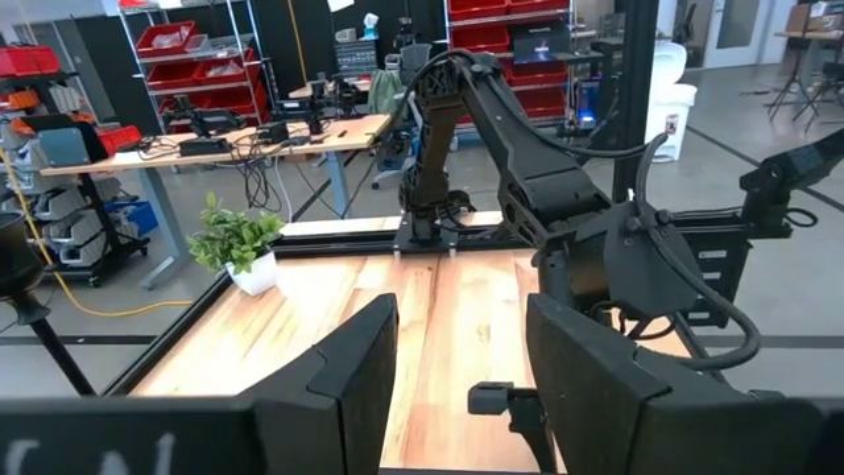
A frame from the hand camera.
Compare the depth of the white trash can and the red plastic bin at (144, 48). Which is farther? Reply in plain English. Checking the white trash can against the red plastic bin at (144, 48), the farther from the camera turns out to be the red plastic bin.
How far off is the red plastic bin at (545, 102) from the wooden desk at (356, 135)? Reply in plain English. The wooden desk at (356, 135) and the red plastic bin at (545, 102) are 289.6 centimeters apart.
